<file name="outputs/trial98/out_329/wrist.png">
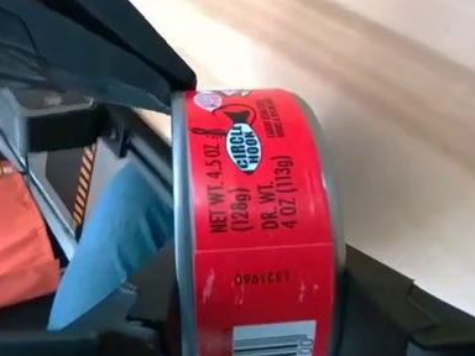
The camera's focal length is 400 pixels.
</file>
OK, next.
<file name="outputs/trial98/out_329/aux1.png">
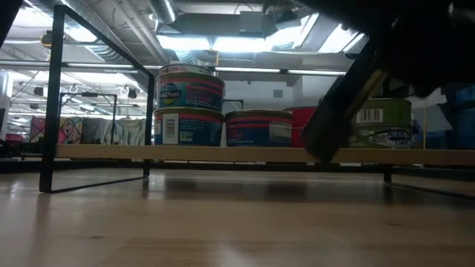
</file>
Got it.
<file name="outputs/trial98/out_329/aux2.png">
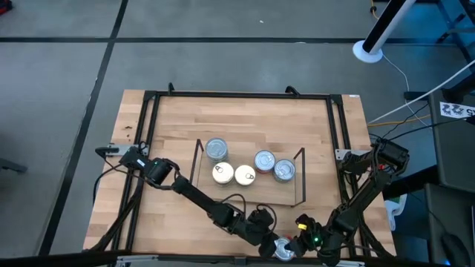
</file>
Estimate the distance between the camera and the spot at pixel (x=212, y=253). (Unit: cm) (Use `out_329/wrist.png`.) 7.3
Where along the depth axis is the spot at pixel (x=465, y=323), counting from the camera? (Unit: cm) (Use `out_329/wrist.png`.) 6.1
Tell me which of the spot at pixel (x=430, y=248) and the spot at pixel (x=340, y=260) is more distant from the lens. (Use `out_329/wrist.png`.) spot at pixel (x=430, y=248)
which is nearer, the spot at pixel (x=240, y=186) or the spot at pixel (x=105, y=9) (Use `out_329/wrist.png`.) spot at pixel (x=240, y=186)
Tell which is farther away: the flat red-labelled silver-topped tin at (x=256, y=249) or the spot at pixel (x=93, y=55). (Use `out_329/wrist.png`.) spot at pixel (x=93, y=55)
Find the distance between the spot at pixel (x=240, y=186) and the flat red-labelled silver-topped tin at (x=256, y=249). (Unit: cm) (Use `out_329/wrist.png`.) 1.3
